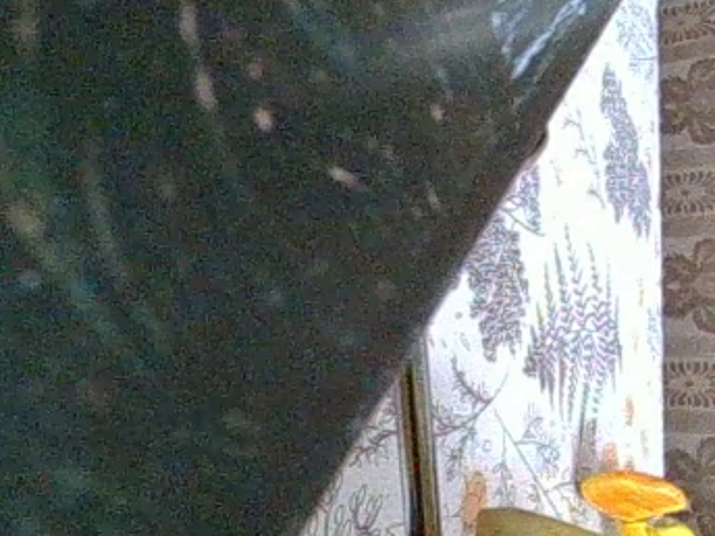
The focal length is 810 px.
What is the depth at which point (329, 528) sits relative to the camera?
19.2 centimetres

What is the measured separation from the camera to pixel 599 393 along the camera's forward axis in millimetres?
407

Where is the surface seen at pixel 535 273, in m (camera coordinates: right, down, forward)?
(0.071, 0.002, 0.331)

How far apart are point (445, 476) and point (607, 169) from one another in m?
0.251

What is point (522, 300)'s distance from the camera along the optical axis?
31.7cm

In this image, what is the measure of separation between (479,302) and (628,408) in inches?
8.60

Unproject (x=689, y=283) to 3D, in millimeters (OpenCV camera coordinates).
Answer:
(239, 11, 606)

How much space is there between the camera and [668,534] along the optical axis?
375mm

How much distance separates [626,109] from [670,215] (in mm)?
161

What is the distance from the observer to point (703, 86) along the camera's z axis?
2.077 ft

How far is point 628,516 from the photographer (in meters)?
0.371

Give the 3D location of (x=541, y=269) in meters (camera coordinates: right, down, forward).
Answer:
(0.075, 0.000, 0.340)

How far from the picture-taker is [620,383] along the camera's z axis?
446mm

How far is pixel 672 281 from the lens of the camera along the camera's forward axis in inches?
24.09

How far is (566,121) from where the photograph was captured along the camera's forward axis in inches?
14.98
